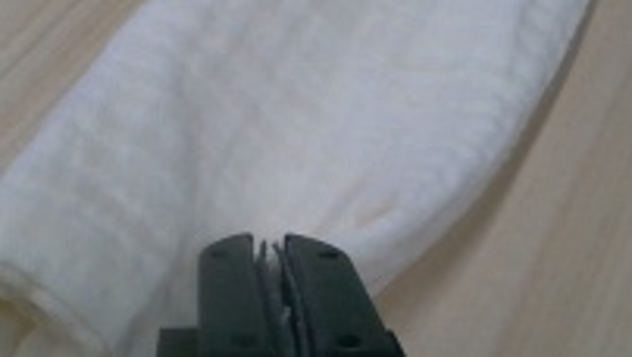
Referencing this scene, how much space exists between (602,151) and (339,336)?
0.092 m

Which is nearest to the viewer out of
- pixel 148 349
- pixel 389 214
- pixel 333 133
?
pixel 148 349

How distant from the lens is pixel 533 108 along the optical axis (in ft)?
0.499

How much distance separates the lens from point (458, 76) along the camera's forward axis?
0.146 meters

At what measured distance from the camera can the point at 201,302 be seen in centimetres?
8.2

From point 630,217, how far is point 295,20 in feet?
0.258

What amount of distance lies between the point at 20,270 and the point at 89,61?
0.228 feet

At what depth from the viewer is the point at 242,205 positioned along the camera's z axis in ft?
0.381

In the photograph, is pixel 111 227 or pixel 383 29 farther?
pixel 383 29

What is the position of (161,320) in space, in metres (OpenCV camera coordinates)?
(-0.022, 0.021, 0.095)

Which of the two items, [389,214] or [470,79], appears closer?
[389,214]

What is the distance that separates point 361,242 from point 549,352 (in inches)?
1.59

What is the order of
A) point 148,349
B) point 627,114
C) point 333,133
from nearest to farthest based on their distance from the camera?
point 148,349 < point 333,133 < point 627,114

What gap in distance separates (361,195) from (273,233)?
0.017m

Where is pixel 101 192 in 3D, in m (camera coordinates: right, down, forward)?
(-0.034, 0.002, 0.105)

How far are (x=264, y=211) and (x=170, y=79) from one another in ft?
0.111

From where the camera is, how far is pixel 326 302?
0.272 ft

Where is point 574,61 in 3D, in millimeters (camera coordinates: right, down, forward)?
(55, -25, 163)

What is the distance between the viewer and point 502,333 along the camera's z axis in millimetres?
122

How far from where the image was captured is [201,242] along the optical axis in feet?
0.352

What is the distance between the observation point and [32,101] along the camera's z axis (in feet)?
0.459

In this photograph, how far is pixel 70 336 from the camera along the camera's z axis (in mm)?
90

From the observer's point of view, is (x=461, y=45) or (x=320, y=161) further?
(x=461, y=45)
